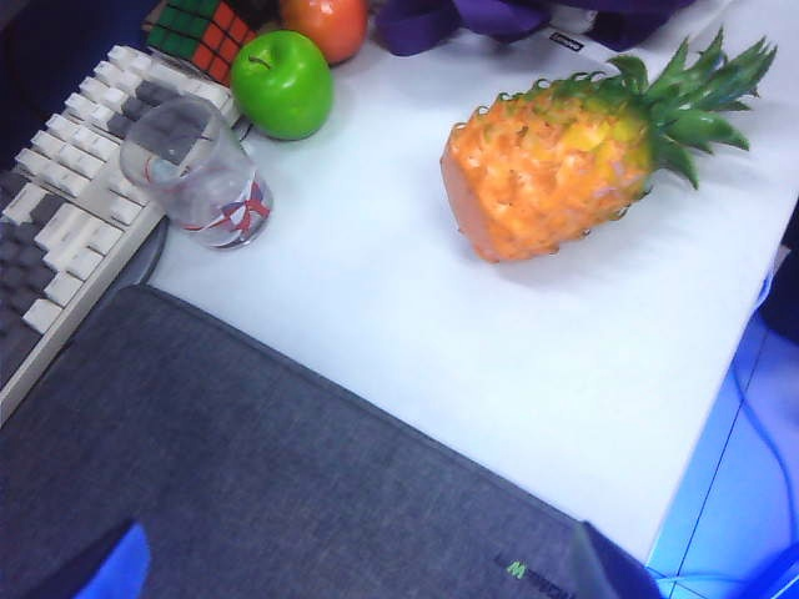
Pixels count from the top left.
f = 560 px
On a mirror-reversed display of this view, which side of the green apple would the pineapple show up on, right or left?
Left
If you packed items into a bag while scanning the picture left to right, would the green apple go in after the pineapple?
No
In standard image coordinates, is the x value of the keyboard located at (x=76, y=219) less than half the image width?
Yes
